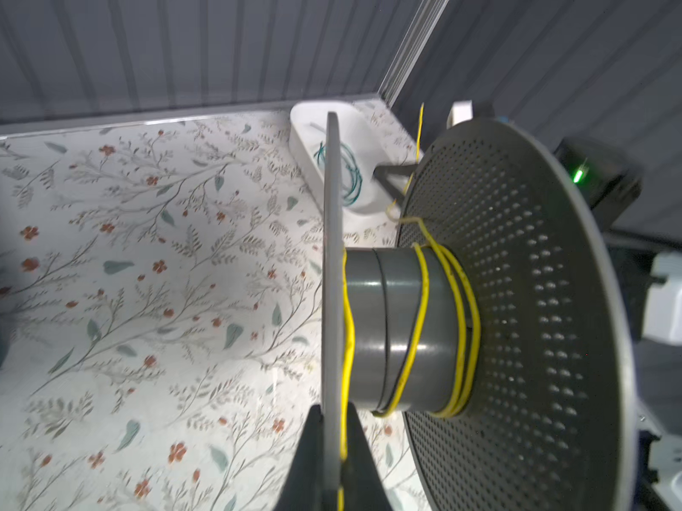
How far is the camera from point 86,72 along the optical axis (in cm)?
39.5

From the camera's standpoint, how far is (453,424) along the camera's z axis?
0.132 meters

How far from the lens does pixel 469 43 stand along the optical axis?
0.615 m

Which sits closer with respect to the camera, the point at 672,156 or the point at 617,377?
the point at 617,377

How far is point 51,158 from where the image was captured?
36.9 centimetres

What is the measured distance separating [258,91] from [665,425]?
3.270ft

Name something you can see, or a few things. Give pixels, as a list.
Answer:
- green cable [349, 176]
- yellow cable [423, 301]

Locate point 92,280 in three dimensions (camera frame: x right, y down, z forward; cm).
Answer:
(-29.2, 2.7, 32.6)

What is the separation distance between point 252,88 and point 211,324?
446mm

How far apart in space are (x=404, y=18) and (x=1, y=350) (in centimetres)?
83.1

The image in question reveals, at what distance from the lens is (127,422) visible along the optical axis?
0.927 feet

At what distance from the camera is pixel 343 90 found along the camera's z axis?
71.5 centimetres

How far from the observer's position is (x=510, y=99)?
23.17 inches

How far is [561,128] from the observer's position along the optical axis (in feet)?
1.778

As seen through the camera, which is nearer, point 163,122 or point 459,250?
point 459,250

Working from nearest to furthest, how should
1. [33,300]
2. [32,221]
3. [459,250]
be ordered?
[459,250] < [33,300] < [32,221]

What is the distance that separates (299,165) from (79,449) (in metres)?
0.449

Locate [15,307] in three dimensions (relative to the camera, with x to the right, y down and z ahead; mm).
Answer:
(-342, 51, 288)
